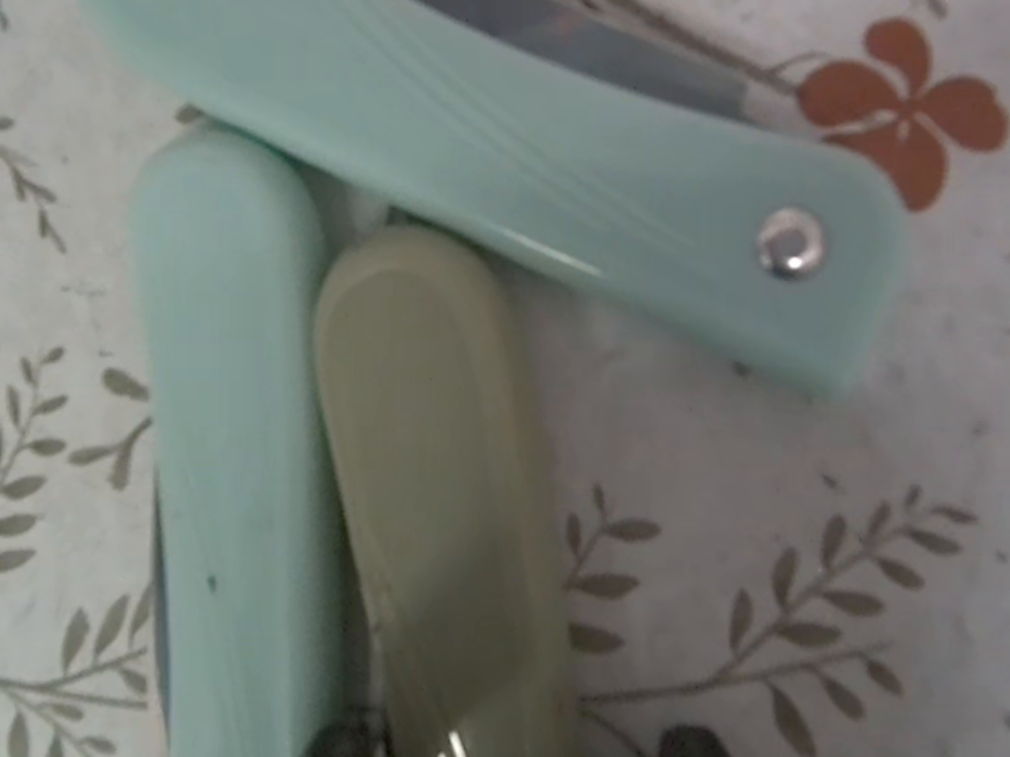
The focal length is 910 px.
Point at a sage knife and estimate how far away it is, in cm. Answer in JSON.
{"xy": [433, 459], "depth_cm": 9.6}
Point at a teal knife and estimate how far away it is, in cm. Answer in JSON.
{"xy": [231, 389], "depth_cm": 10.5}
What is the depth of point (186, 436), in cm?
10.8
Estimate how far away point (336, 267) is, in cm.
10.0
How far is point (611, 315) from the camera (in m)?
0.10
